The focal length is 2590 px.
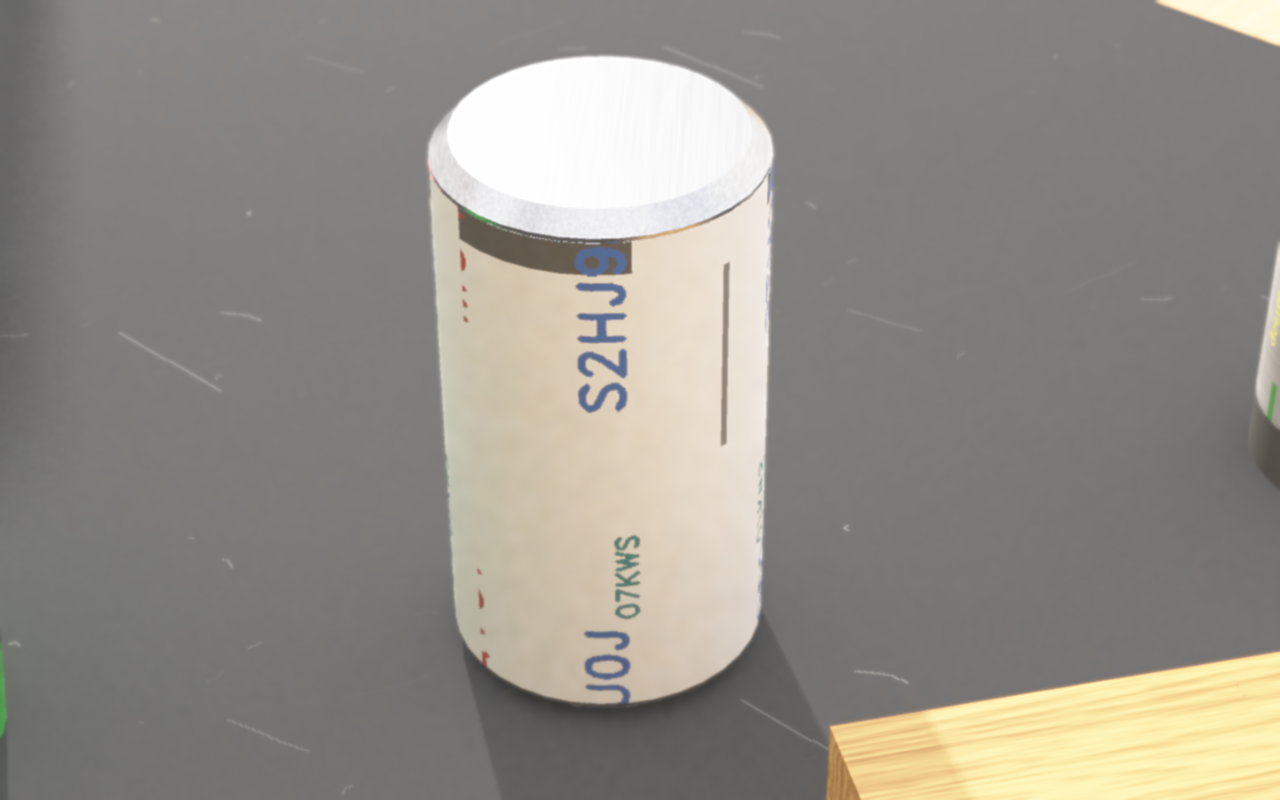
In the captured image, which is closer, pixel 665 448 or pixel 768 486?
pixel 665 448

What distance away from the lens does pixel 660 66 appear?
51.4cm

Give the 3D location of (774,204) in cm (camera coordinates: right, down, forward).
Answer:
(3.7, -5.3, 70.6)

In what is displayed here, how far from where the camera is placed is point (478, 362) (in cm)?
49.7

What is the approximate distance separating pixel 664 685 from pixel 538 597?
3.5 cm

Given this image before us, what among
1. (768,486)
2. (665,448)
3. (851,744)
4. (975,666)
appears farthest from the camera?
(768,486)

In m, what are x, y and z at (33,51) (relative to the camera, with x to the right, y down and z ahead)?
(-0.183, -0.105, 0.781)

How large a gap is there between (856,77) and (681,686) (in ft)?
0.921

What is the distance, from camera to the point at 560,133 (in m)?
0.492

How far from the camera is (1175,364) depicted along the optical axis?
642mm

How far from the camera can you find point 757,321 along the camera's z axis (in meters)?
0.503

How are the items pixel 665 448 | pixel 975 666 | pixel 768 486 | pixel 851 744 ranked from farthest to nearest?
pixel 768 486 → pixel 975 666 → pixel 665 448 → pixel 851 744

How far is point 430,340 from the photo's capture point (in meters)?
0.653

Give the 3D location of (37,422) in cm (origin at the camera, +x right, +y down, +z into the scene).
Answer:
(-14.6, 0.5, 62.5)

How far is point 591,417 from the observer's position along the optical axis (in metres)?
0.492

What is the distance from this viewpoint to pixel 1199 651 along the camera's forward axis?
554mm

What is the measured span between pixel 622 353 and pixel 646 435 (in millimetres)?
20

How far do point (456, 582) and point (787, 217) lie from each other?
0.635ft

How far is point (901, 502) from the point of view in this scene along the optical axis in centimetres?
59.7

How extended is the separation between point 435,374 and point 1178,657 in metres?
0.197

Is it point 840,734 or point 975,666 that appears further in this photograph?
point 975,666

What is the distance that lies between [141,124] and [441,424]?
0.176 meters
